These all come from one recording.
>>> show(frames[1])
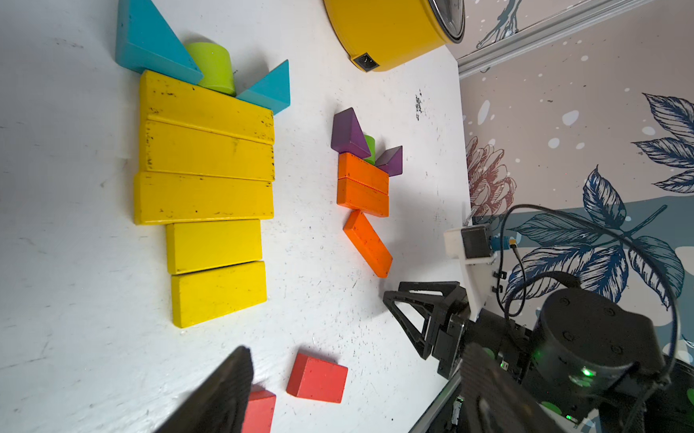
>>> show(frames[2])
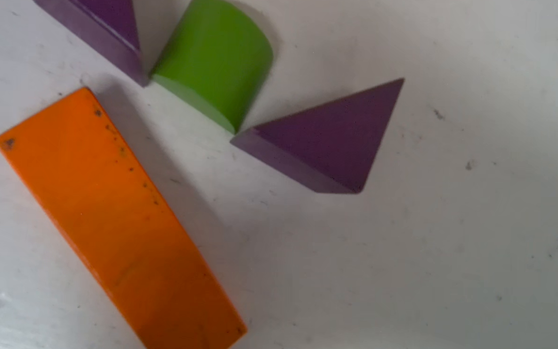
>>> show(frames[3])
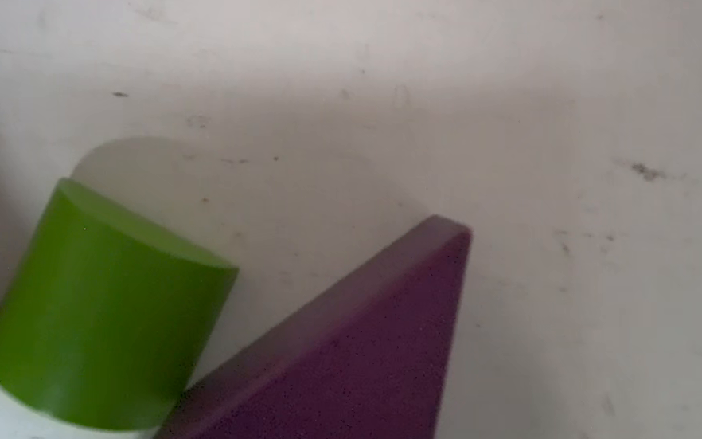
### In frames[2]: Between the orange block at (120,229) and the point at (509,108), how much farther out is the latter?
0.085 metres

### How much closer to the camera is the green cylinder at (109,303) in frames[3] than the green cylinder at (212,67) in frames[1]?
0.105 metres

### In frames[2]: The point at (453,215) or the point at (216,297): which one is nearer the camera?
The point at (216,297)

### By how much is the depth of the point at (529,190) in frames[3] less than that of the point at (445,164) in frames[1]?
0.486 metres

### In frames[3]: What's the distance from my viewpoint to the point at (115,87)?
0.102 metres

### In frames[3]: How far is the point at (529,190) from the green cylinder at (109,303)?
0.080 metres

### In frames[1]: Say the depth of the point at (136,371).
0.165 metres

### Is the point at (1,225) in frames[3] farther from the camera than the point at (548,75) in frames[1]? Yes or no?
No

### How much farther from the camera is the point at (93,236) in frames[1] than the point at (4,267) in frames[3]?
0.051 metres

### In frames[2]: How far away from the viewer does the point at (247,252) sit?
0.120 metres

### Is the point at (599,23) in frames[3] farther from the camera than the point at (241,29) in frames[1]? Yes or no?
No

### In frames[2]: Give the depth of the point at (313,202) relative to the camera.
0.132 metres

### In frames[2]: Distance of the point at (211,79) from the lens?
0.100 metres

